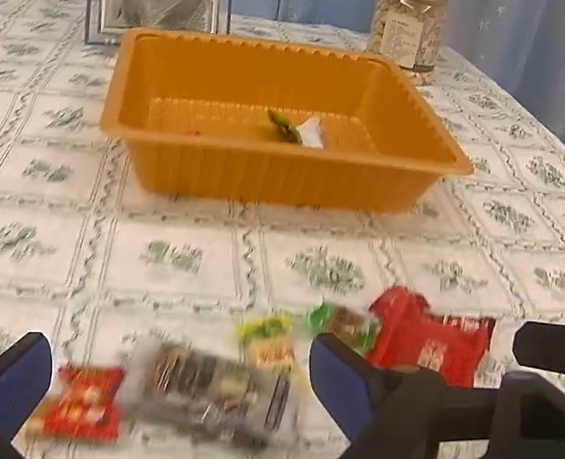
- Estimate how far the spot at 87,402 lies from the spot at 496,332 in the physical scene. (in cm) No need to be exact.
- 26 centimeters
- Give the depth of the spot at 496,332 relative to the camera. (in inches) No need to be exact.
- 13 inches
